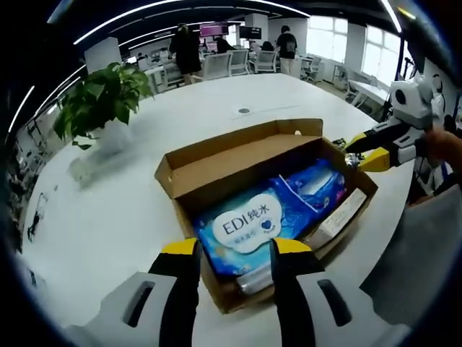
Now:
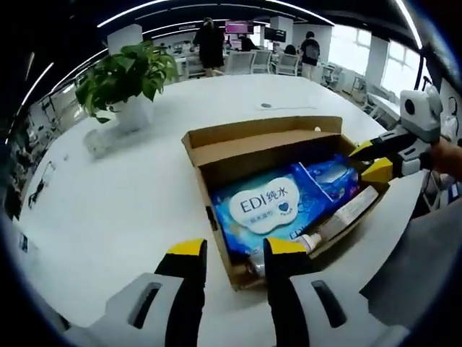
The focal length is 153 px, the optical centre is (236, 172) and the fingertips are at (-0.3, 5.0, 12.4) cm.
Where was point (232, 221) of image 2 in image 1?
[216, 243]
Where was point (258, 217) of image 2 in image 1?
[242, 237]
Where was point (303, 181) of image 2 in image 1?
[285, 195]
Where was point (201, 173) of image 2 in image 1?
[179, 203]
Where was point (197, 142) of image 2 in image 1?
[176, 162]
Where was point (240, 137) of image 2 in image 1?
[219, 151]
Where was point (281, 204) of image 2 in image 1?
[264, 222]
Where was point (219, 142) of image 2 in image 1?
[198, 159]
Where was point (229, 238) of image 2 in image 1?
[215, 261]
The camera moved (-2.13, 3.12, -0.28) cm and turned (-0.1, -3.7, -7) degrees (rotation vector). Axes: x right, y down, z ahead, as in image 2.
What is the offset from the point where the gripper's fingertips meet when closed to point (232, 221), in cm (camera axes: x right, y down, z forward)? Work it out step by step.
Match in image 1: (216, 243)
Lens distortion: too large to triangulate
Estimated depth: about 20.7 cm
Right of the camera: about -0.6 cm
Down from the camera: about 6.9 cm
Offset = (right, down, depth) - fingertips = (-0.6, 6.9, 20.7) - (-0.3, 5.0, 12.4) = (-0.3, 1.9, 8.3) cm
Between the fingers? no
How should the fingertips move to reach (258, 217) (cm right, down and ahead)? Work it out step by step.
Match in image 1: (242, 237)
Lens distortion: too large to triangulate
Estimated depth: about 20.9 cm
Right of the camera: about 3.2 cm
Down from the camera: about 6.4 cm
Offset = (right, down, depth) - fingertips = (3.2, 6.4, 20.9) - (-0.3, 5.0, 12.4) = (3.5, 1.4, 8.5) cm
Between the fingers? no
